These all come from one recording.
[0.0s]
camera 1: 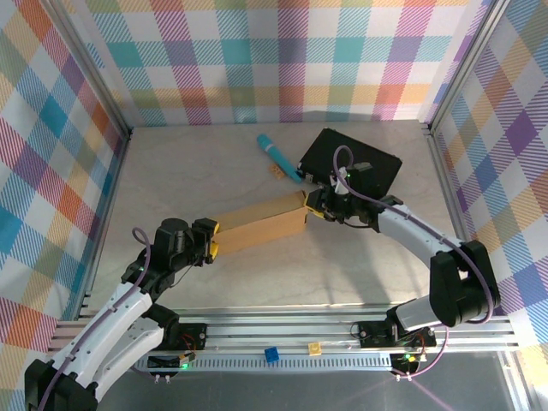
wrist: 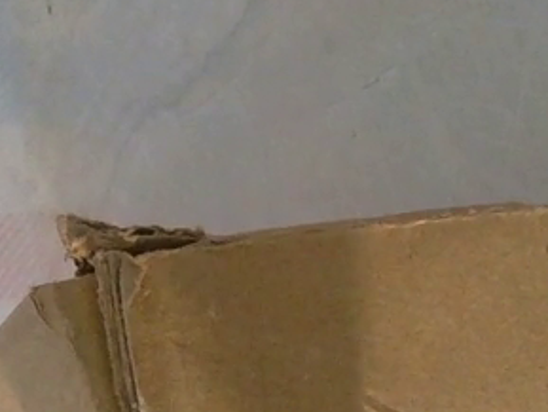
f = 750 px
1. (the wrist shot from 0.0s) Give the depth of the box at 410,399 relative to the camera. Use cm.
about 11.1 centimetres
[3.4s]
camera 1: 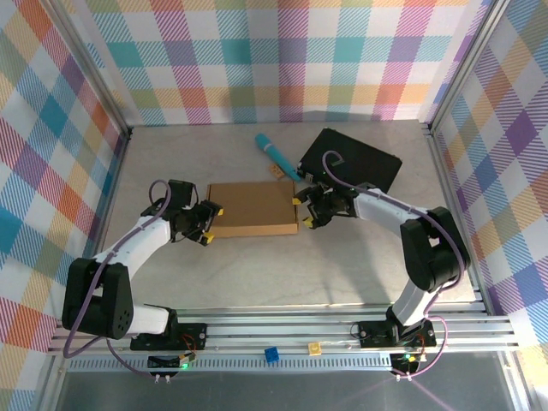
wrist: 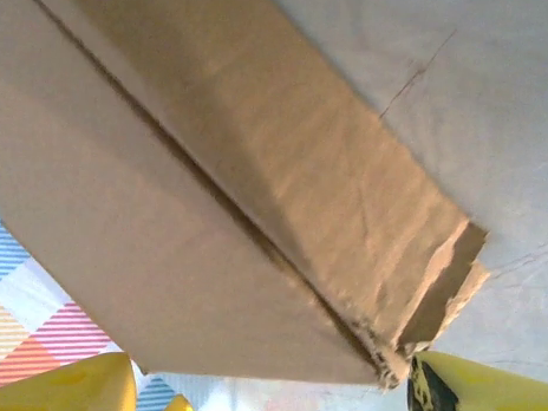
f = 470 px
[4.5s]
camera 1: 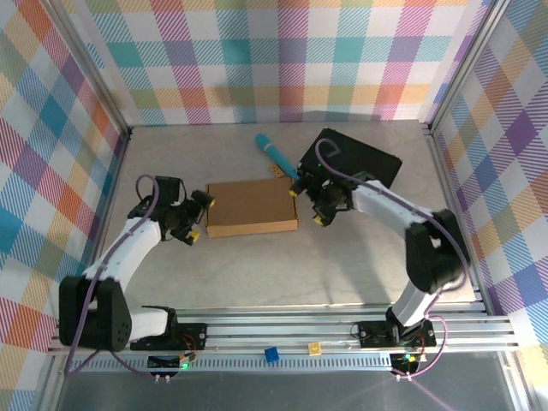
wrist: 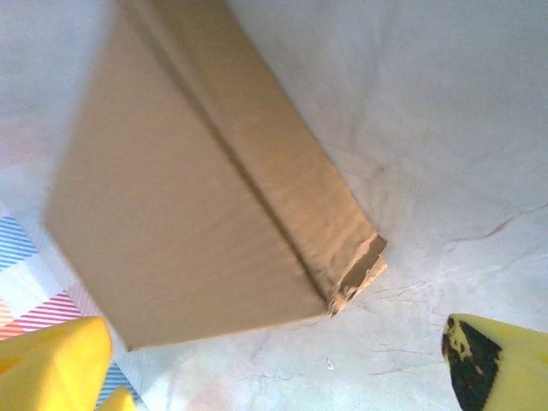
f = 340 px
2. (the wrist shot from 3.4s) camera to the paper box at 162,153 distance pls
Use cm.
about 11.8 centimetres
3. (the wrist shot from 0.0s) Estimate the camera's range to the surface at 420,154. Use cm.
about 24.5 centimetres
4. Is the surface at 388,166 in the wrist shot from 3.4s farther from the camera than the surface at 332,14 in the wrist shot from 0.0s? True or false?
false
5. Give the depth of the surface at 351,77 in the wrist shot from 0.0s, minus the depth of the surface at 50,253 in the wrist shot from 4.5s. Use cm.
-28.0 centimetres
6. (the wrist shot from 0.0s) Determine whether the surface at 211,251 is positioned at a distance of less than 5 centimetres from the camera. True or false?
false
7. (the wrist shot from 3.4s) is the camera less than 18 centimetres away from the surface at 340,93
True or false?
true
